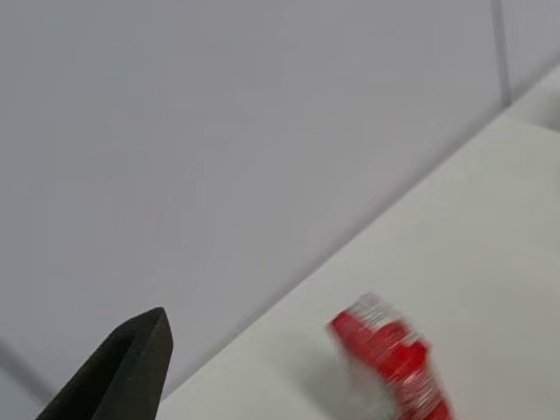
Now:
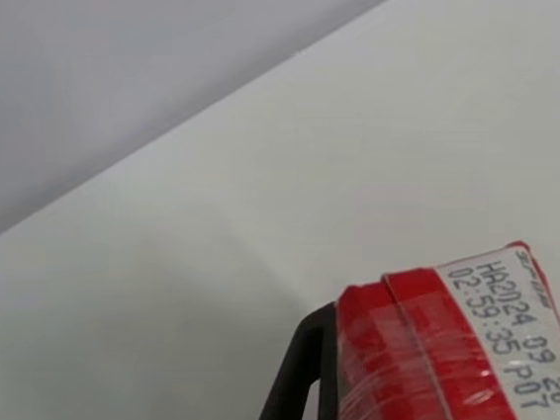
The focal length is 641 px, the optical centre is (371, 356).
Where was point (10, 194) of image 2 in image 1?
[192, 348]
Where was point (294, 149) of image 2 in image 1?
[326, 302]
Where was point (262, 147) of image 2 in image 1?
[310, 304]
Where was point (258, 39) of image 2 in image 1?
[300, 253]
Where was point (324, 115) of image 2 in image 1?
[338, 282]
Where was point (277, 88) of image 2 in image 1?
[313, 274]
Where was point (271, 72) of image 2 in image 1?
[309, 267]
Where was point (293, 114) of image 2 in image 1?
[323, 285]
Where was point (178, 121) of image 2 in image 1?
[266, 299]
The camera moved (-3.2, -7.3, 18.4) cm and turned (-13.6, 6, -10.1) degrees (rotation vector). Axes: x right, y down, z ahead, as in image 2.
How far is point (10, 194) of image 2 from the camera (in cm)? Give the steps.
Match in image 1: (192, 348)
Lens distortion: small
Without the rotation = (192, 348) rotated by (13.6, -6, 10.1) degrees = (127, 149)
Shift in x = 127 - 10 = 117 px
Pixels from centre = 127 - 371 = -244 px
Depth = (focal length * move right - pixels from centre * move ahead) / shift = (641 * (-3.2) - (-244) * 18.4) / 117 = (-2051.2 - (-4489.6)) / 117 = 2438.4 / 117 = 20.8 cm
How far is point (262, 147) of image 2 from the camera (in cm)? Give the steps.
Match in image 1: (310, 304)
Lens distortion: small
Without the rotation = (310, 304) rotated by (13.6, -6, 10.1) degrees = (261, 126)
Shift in y = 126 - 147 = -21 px
Pixels from centre = 126 - 356 = -230 px
Depth = (focal length * move down - pixels from centre * move ahead) / shift = (641 * (-7.3) - (-230) * 18.4) / (-21) = (-4679.3 - (-4232)) / (-21) = -447.3 / (-21) = 21.3 cm
